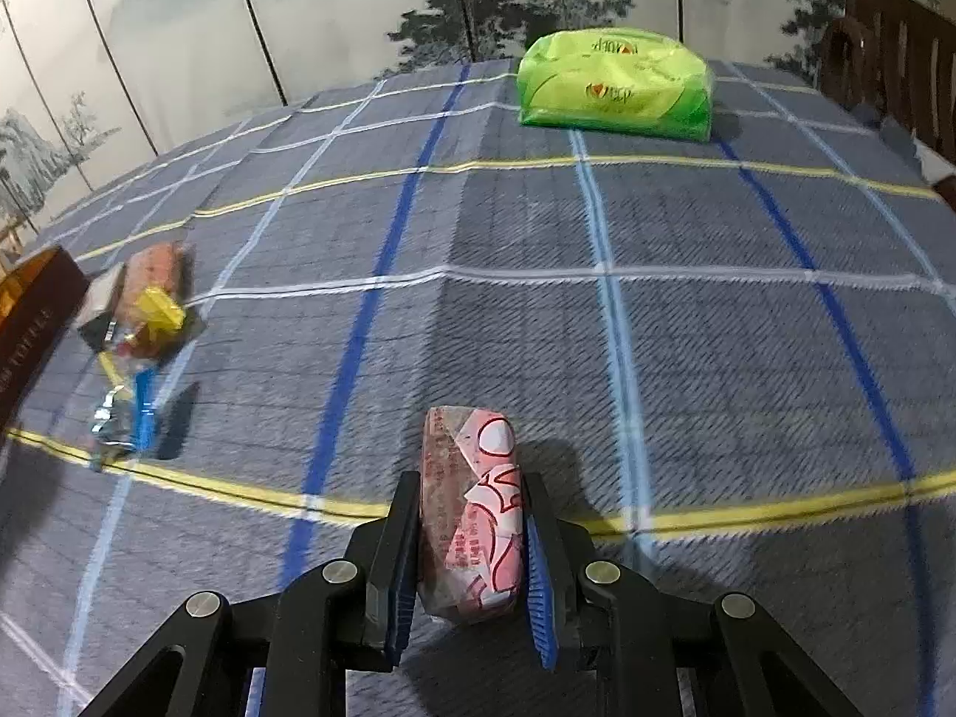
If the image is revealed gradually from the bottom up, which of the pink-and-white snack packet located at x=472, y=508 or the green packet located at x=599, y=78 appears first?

the pink-and-white snack packet

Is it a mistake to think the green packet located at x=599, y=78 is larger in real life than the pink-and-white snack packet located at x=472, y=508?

no

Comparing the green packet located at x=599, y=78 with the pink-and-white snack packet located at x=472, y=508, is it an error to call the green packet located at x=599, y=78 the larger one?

no

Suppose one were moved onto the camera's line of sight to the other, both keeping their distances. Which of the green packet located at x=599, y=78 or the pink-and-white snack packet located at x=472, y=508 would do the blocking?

the pink-and-white snack packet

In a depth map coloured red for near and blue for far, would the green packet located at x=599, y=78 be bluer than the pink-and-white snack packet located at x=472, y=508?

yes

